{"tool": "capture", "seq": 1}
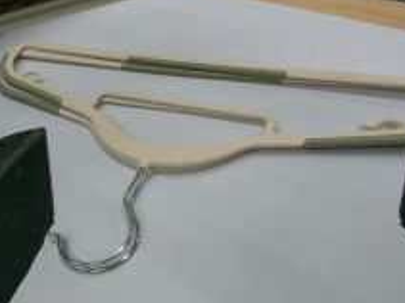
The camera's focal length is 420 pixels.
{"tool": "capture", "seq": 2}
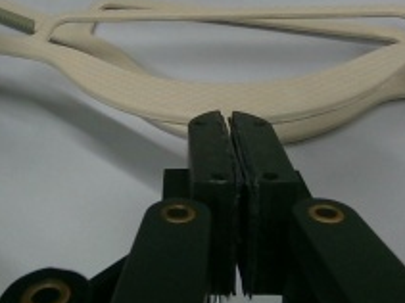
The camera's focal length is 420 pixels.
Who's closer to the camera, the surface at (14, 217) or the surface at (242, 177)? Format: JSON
{"value": "surface at (242, 177)"}
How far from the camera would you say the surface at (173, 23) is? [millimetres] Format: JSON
{"value_mm": 200}
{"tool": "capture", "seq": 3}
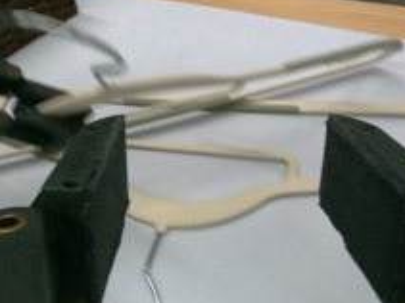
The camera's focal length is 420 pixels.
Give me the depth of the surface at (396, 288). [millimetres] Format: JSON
{"value_mm": 78}
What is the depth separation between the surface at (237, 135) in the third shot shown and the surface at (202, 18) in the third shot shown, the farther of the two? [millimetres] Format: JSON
{"value_mm": 132}
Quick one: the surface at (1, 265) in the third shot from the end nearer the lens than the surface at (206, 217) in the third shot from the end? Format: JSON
{"value": true}
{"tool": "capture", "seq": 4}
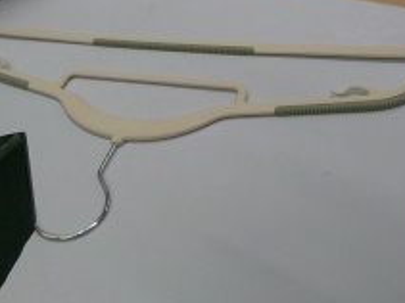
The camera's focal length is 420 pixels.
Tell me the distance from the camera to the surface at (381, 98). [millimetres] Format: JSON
{"value_mm": 284}
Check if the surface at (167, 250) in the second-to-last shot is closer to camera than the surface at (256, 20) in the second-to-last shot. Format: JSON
{"value": true}
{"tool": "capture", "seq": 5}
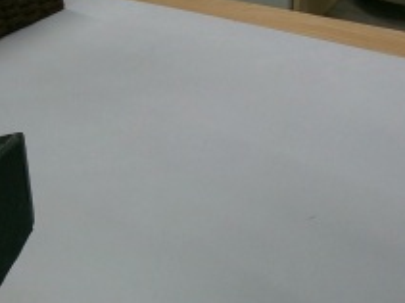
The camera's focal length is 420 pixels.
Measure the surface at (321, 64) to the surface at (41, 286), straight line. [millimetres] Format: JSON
{"value_mm": 303}
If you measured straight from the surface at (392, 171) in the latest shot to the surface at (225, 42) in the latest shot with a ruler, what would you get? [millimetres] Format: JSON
{"value_mm": 226}
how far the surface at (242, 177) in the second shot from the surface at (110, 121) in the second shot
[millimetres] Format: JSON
{"value_mm": 106}
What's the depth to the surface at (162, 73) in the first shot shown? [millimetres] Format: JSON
{"value_mm": 377}
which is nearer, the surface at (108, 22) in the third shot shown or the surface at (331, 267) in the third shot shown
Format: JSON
{"value": "surface at (331, 267) in the third shot shown"}
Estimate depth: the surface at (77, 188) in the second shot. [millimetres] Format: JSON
{"value_mm": 165}
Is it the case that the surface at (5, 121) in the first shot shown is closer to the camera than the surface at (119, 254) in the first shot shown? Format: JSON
{"value": false}
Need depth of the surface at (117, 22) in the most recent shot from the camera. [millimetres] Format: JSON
{"value_mm": 504}
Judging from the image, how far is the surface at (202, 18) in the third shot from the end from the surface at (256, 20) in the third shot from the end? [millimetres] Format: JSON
{"value_mm": 60}
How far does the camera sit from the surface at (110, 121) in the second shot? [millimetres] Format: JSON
{"value_mm": 178}
